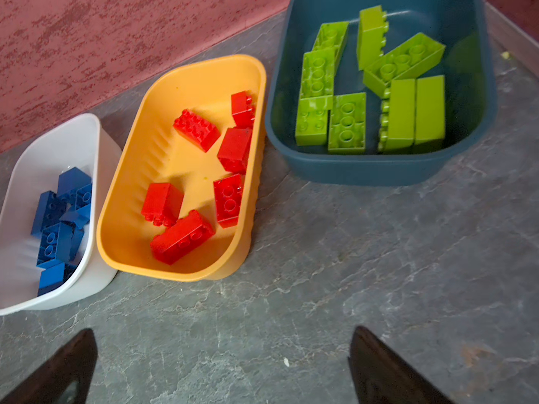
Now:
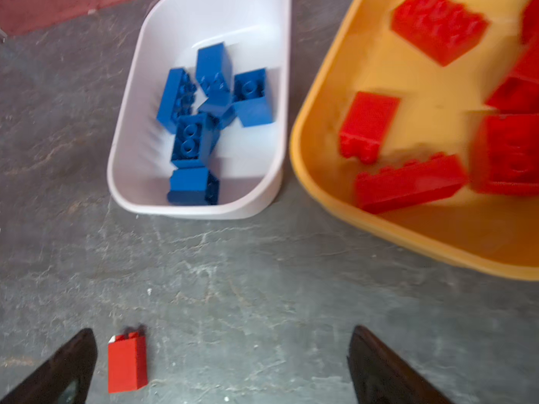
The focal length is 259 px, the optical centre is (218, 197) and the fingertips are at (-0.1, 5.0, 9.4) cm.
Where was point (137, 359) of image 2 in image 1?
out of view
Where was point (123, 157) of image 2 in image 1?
out of view
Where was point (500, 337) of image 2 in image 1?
[247, 319]
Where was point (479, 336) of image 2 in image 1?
[238, 323]
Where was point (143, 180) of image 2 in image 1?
[23, 286]
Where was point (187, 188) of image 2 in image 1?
[50, 282]
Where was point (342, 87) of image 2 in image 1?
[135, 183]
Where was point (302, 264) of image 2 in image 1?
[141, 312]
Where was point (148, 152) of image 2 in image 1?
[28, 261]
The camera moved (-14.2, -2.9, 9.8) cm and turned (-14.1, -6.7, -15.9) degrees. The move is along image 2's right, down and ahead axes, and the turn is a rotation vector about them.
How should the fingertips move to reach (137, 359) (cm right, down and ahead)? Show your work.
Match in image 1: out of view, so can't triangulate
Estimated depth ≈ 23.2 cm
Right of the camera ≈ -7.3 cm
Down from the camera ≈ 13.6 cm
From the fingertips = (right, down, depth) − fingertips = (-7.3, 13.6, 23.2) − (-0.1, 5.0, 9.4) = (-7.2, 8.6, 13.8) cm
Between the fingers? no
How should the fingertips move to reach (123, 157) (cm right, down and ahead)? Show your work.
Match in image 1: out of view, so can't triangulate
Estimated depth ≈ 25.5 cm
Right of the camera ≈ -9.4 cm
Down from the camera ≈ -3.7 cm
From the fingertips = (right, down, depth) − fingertips = (-9.4, -3.7, 25.5) − (-0.1, 5.0, 9.4) = (-9.3, -8.7, 16.1) cm
Between the fingers? no
